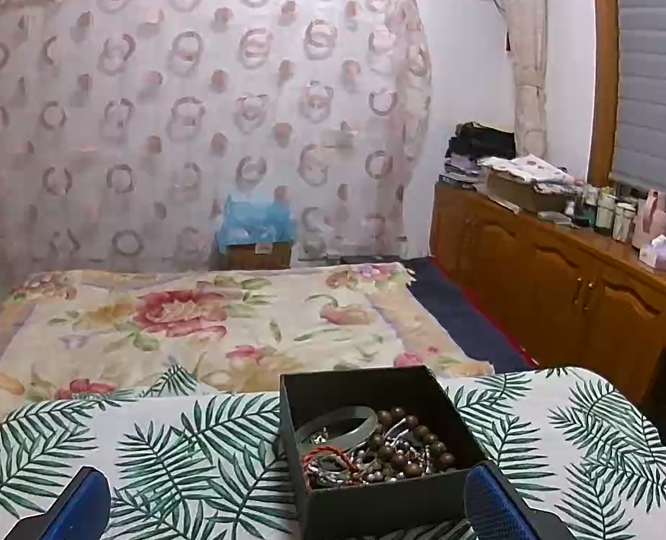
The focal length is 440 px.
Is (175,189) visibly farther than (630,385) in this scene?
Yes

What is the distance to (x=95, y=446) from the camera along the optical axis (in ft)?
1.02

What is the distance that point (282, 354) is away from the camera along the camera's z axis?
1007 millimetres

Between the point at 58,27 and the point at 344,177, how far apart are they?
1.61 metres

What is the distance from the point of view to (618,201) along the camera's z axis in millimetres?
1586

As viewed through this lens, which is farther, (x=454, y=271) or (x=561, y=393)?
(x=454, y=271)

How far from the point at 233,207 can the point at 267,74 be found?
67.8 centimetres

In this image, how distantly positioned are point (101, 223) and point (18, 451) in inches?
74.17

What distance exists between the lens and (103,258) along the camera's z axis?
1978 millimetres

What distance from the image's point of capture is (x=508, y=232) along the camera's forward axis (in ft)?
6.01

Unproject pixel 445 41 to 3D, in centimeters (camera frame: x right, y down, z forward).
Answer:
(62.6, -126.4, 214.1)

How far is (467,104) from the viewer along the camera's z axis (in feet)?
7.49

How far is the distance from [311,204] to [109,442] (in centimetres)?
196.8

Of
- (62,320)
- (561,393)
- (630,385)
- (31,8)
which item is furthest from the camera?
(31,8)

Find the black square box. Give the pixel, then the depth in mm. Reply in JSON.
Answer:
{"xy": [383, 506], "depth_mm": 248}

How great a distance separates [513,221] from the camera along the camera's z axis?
71.01 inches

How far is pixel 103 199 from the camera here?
189.4cm

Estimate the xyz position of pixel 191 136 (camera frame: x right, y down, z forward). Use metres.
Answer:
(-0.645, -0.649, 1.954)
